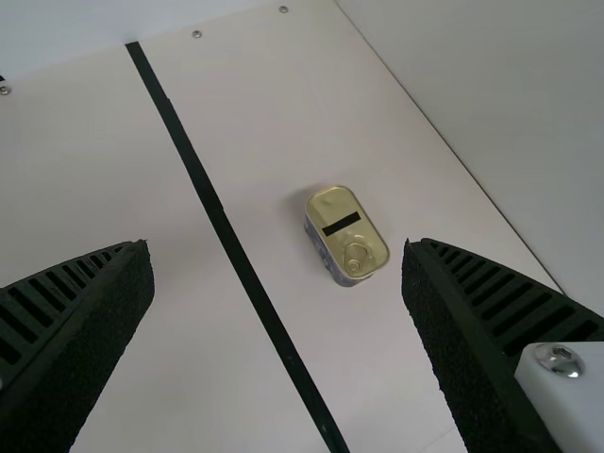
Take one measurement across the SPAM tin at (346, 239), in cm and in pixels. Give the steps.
Real span ≈ 10.3 cm
Opposite edges: (316, 192), (369, 276)
Span in the image = sqrt((369 - 316)^2 + (276 - 192)^2) = 99 px
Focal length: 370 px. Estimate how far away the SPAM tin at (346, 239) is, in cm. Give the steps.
Distance from the camera = focal length * real span / span in the image = 370 * 10.3 / 99 = 38.5 cm
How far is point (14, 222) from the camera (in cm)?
39.9
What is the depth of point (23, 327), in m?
0.074
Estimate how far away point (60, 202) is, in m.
0.413
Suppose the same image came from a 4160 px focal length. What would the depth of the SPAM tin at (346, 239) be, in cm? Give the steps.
Distance from the camera = focal length * real span / span in the image = 4160 * 10.3 / 99 = 432.8 cm
